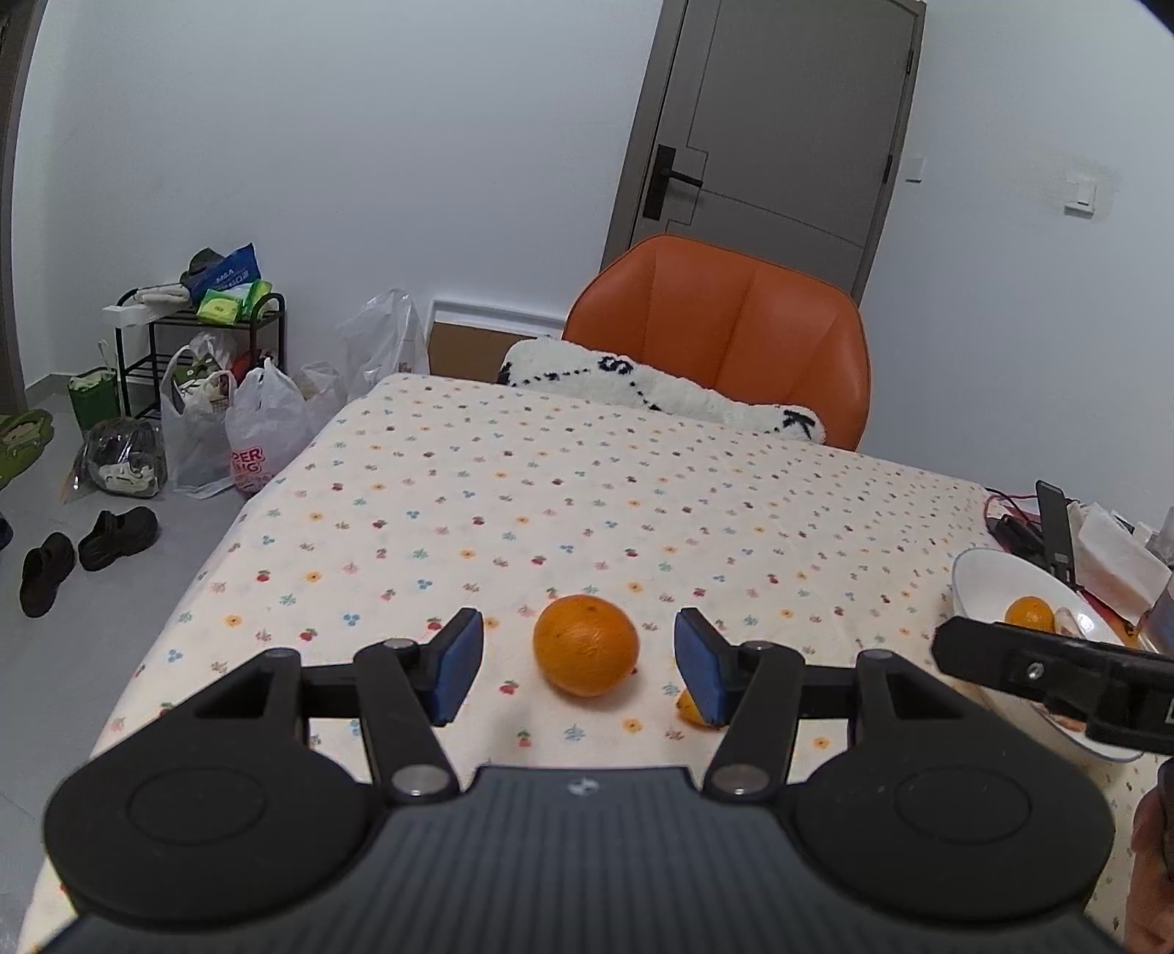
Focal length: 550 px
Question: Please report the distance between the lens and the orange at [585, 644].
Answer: Roughly 20.0 cm.

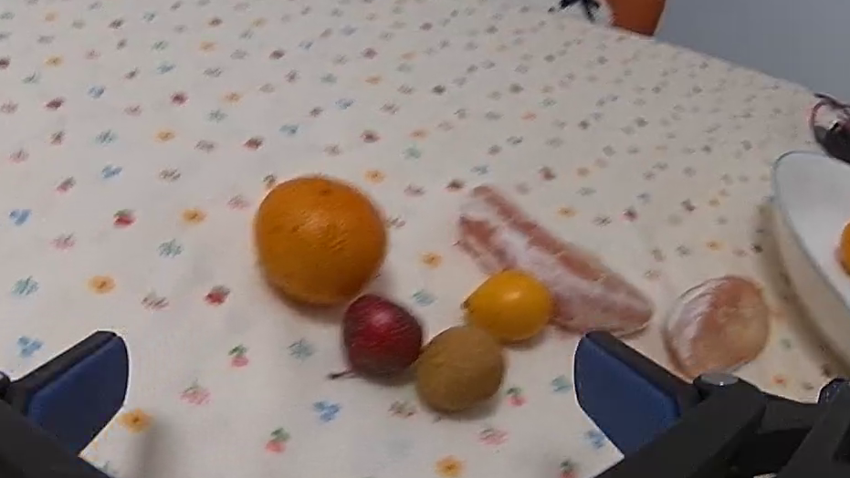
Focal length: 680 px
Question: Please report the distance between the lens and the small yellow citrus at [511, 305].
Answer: Roughly 21.9 cm.

